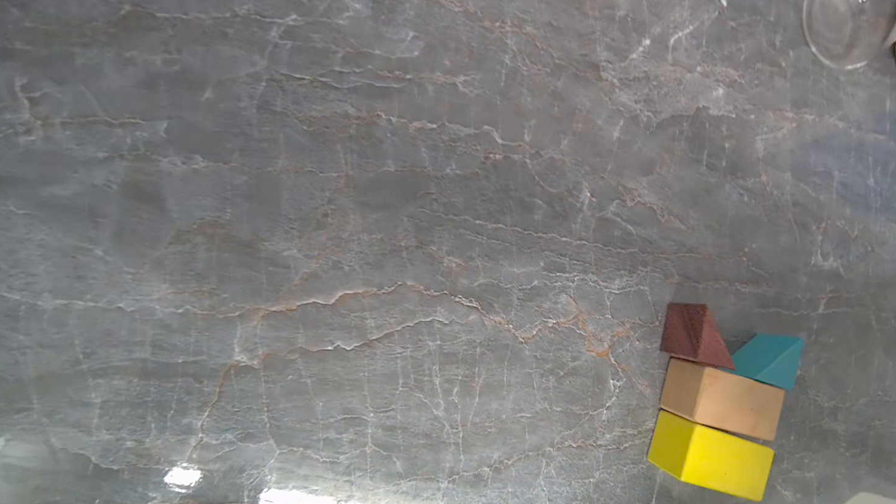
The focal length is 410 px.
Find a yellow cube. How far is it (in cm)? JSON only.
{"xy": [701, 454], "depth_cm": 22.0}
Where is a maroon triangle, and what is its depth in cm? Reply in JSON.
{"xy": [692, 339], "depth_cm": 22.4}
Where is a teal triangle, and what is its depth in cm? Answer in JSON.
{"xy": [766, 360], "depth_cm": 24.1}
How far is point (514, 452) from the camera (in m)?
0.221
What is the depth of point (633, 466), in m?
0.243
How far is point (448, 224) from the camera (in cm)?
20.8
